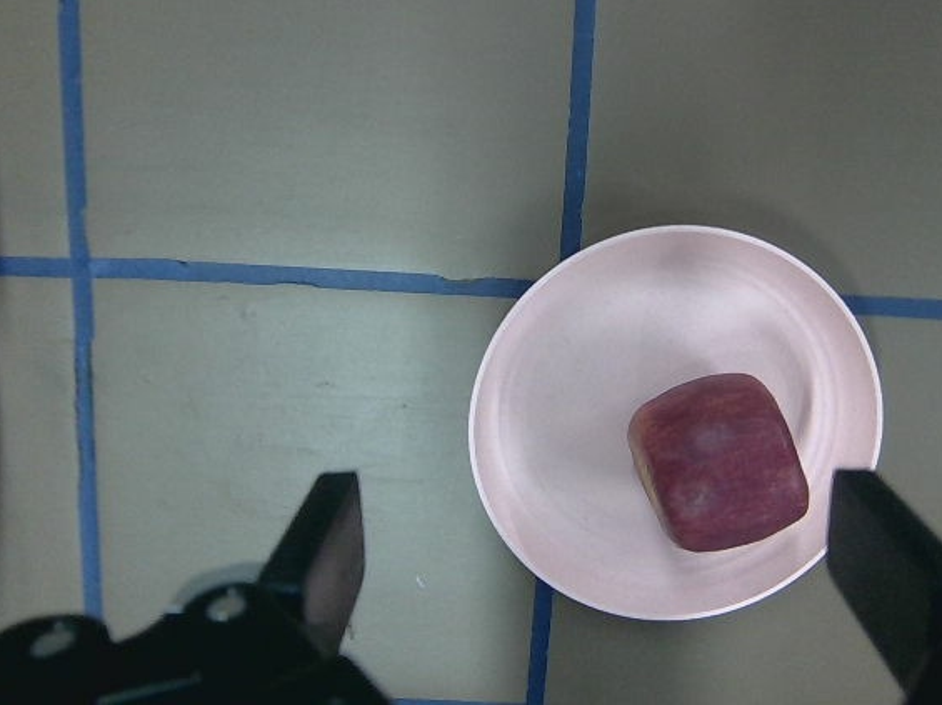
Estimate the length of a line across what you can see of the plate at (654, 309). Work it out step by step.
Actual size: about 19.6 cm
Edges: (570, 595), (773, 247)
Size in the image = sqrt((773 - 570)^2 + (595 - 247)^2) = 403 px
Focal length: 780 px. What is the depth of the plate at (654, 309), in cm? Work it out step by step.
Depth = focal length * actual size / size in the image = 780 * 19.6 / 403 = 37.9 cm
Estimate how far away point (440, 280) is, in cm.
38.3
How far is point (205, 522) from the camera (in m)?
0.41
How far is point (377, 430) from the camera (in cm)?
39.7
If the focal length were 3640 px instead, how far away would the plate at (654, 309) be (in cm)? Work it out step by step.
Depth = focal length * actual size / size in the image = 3640 * 19.6 / 403 = 177.0 cm
